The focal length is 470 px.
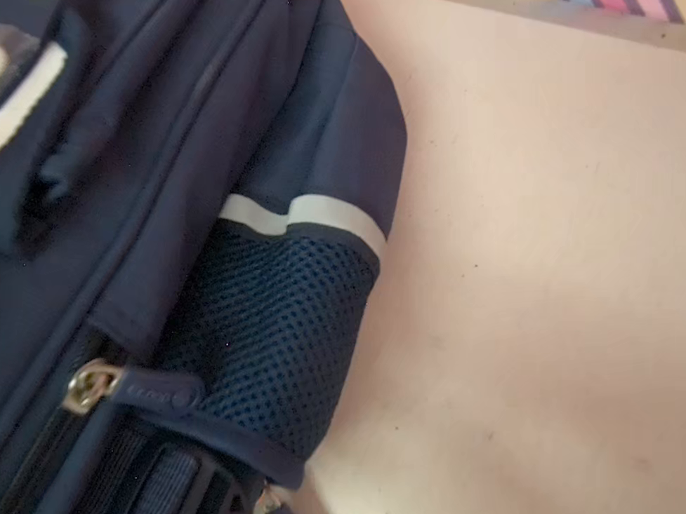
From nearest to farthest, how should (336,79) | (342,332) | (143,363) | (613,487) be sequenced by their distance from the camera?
(143,363) < (342,332) < (613,487) < (336,79)

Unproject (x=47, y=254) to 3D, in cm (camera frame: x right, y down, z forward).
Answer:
(-7.8, -0.1, 11.4)

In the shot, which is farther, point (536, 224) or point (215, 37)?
point (536, 224)

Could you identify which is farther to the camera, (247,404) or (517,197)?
(517,197)

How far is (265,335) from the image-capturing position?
0.480 ft

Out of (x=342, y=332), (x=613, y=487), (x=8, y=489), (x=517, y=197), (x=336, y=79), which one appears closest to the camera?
(x=8, y=489)

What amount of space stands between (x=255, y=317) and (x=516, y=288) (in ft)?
0.377

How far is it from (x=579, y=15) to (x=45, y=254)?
0.294 meters

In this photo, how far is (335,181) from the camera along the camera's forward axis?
0.559 ft

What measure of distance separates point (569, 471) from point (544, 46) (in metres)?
0.193

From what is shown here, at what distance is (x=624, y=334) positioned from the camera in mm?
198

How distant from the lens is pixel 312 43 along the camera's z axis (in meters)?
0.208

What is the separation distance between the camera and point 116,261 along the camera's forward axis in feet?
0.401

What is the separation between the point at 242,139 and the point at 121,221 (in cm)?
6.0

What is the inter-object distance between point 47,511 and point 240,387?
59 mm

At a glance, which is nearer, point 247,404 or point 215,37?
point 247,404

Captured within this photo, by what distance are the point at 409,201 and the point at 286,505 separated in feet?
0.451

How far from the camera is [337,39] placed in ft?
0.690

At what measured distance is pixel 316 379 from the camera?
0.144 m

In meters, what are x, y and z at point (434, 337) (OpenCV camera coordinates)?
(0.036, 0.032, 0.202)

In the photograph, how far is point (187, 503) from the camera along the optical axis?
0.394ft

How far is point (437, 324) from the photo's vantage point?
0.205 m

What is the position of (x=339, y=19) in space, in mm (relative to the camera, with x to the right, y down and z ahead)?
(-4, -96, 217)
